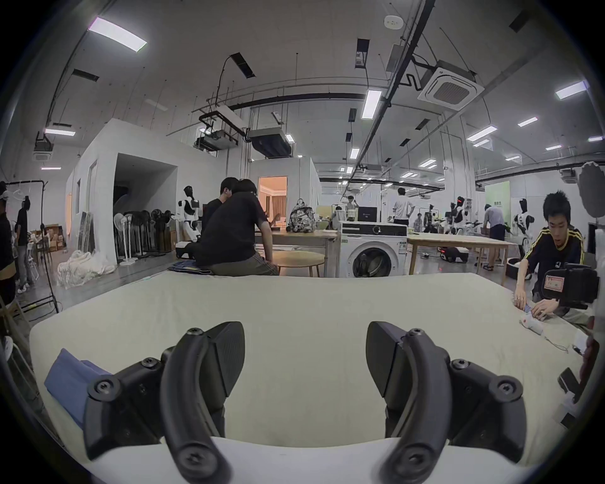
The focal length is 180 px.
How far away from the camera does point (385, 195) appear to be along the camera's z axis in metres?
7.36

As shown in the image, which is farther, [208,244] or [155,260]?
[155,260]

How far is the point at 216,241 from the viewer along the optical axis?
0.98 metres

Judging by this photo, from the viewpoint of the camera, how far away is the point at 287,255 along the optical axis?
6.585 feet

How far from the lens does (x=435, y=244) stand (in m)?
1.34

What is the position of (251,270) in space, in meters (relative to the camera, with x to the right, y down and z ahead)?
(-0.300, 0.167, 1.019)

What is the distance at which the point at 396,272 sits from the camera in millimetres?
1446

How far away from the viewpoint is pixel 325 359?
0.37 metres

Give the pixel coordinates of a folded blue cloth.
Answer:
(70,385)

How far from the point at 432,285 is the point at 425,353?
955 millimetres

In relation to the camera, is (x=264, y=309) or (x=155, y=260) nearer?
(x=264, y=309)

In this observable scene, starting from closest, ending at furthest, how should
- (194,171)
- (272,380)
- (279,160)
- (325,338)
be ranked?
(272,380) < (325,338) < (194,171) < (279,160)

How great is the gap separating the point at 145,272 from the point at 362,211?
7.88 m

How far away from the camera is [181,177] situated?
4.13 meters

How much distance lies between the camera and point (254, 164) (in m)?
6.45

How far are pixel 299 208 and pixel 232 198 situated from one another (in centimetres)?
74.6

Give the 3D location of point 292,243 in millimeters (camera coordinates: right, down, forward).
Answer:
(-93, 5, 1645)

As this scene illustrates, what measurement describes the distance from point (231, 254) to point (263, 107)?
696.5 centimetres
